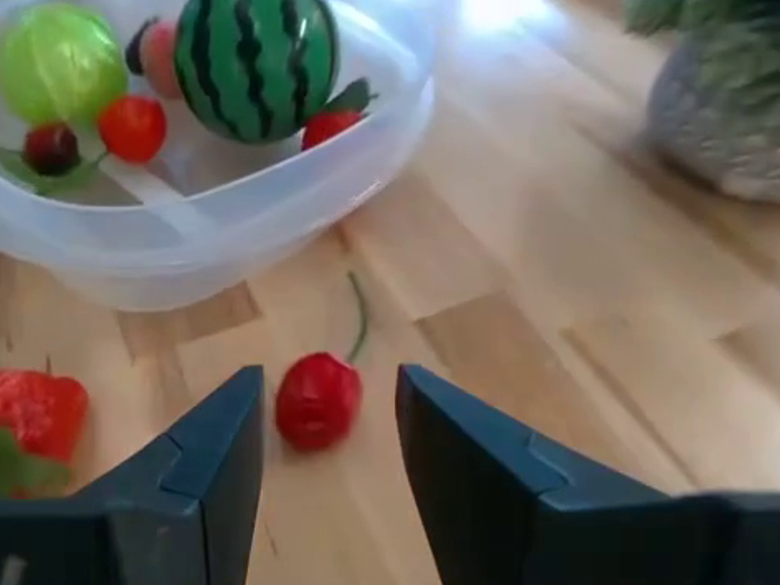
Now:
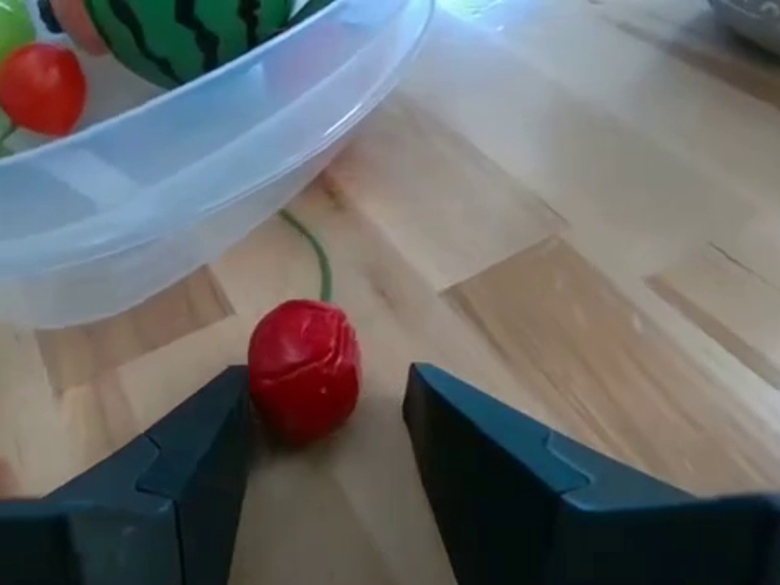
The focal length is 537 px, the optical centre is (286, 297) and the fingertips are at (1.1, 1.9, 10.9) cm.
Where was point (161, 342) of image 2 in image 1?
[208, 332]
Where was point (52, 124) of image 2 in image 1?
[136, 155]
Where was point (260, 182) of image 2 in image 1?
[296, 234]
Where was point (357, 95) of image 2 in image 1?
[376, 178]
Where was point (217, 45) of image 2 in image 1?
[271, 118]
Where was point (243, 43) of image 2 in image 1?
[291, 120]
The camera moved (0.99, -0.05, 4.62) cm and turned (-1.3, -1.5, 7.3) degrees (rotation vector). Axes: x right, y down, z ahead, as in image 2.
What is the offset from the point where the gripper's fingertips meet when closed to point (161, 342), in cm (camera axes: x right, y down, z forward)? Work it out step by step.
Match in image 1: (208, 332)
Lens distortion: small
Corrected for the turn = (208, 332) rotated by (1.3, 1.5, -7.3) degrees = (227, 328)
Disparity in x = 227 − 161 = 66 px
Pixels from centre = 227 − 286 = -59 px
Depth = (focal length × move right − pixels from centre × move ahead) / disparity = (537 × 0.99 − (-59) × 4.62) / 66 = (531.63 − (-272.58)) / 66 = 804.21 / 66 = 12.2 cm
Right of the camera = (x − centre x) × depth / focal length = (161 − 286) × 12.2 / 537 = -2.8 cm
Down from the camera = (y − centre y) × depth / focal length = (342 − 297) × 12.2 / 537 = 1.0 cm
Offset = (right, down, depth) − fingertips = (-2.8, 1.0, 12.2) − (1.1, 1.9, 10.9) = (-3.9, -0.9, 1.3) cm
Between the fingers? maybe
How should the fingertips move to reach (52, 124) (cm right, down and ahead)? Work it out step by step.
Match in image 1: (136, 155)
Lens distortion: small
Corrected for the turn = (136, 155) rotated by (1.3, 1.5, -7.3) degrees = (133, 162)
Disparity in x = 133 − 52 = 81 px
Pixels from centre = 133 − 286 = -153 px
Depth = (focal length × move right − pixels from centre × move ahead) / disparity = (537 × 0.99 − (-153) × 4.62) / 81 = (531.63 − (-706.86)) / 81 = 1238.49 / 81 = 15.3 cm
Right of the camera = (x − centre x) × depth / focal length = (52 − 286) × 15.3 / 537 = -6.7 cm
Down from the camera = (y − centre y) × depth / focal length = (124 − 297) × 15.3 / 537 = -4.9 cm
Offset = (right, down, depth) − fingertips = (-6.7, -4.9, 15.3) − (1.1, 1.9, 10.9) = (-7.8, -6.8, 4.4) cm
Between the fingers? no
